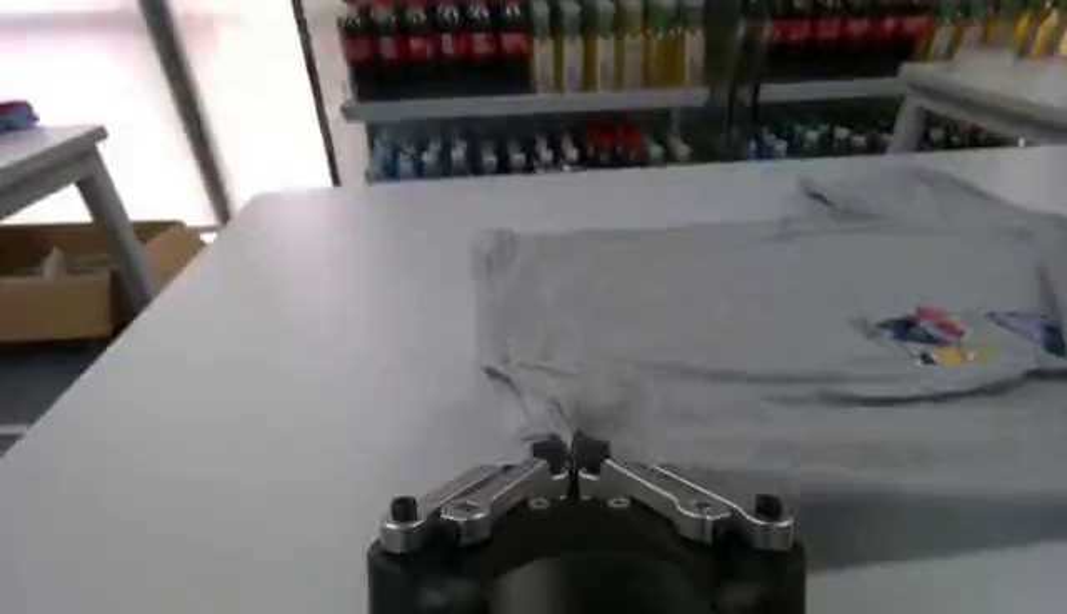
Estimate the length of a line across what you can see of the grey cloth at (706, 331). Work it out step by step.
Real size ≈ 35.2 cm
Opposite edges: (484, 331), (1011, 331)
Size in the image = 1011 − 484 = 527 px
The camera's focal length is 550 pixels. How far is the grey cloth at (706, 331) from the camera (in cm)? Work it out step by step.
Distance from the camera = focal length × real size / size in the image = 550 × 35.2 / 527 = 36.7 cm
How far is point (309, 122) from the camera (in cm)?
192.6
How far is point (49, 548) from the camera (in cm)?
25.4
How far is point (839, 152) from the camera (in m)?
1.46
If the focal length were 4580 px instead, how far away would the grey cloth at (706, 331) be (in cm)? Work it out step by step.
Distance from the camera = focal length × real size / size in the image = 4580 × 35.2 / 527 = 305.9 cm
